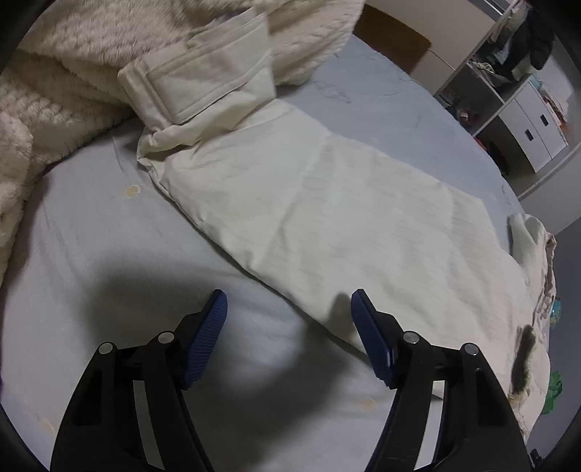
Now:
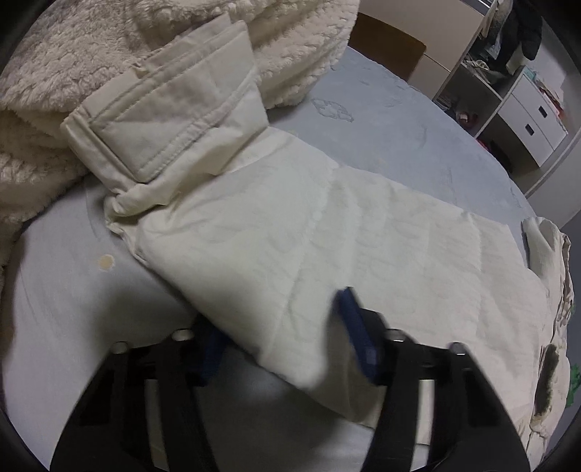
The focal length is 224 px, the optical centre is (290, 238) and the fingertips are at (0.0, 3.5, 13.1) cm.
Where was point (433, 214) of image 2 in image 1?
[410, 179]
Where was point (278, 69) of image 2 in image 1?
[288, 53]
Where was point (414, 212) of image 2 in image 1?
[393, 175]
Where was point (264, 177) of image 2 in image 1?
[269, 134]
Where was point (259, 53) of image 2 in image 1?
[274, 39]
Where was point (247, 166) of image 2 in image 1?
[256, 126]
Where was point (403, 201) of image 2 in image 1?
[384, 165]
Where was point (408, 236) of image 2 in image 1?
[386, 193]
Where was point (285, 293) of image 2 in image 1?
[278, 218]
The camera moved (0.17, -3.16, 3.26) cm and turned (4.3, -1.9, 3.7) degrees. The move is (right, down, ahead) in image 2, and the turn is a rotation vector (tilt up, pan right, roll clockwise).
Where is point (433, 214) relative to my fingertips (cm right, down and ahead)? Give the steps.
In image 1: (410, 179)
Lens distortion: too large to triangulate
Depth by eye ≈ 14.4 cm
Right of the camera ≈ 10.8 cm
Down from the camera ≈ -1.8 cm
Offset = (right, down, depth) − fingertips = (10.8, -1.8, 14.4) − (0.0, 3.5, 13.1) = (10.8, -5.3, 1.3) cm
Between the fingers? no
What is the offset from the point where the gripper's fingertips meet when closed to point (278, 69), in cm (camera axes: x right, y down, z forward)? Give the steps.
In image 1: (288, 53)
Lens distortion: too large to triangulate
Depth by eye ≈ 16.1 cm
Right of the camera ≈ -1.1 cm
Down from the camera ≈ -15.4 cm
Offset = (right, down, depth) − fingertips = (-1.1, -15.4, 16.1) − (0.0, 3.5, 13.1) = (-1.1, -18.9, 3.0) cm
Between the fingers? no
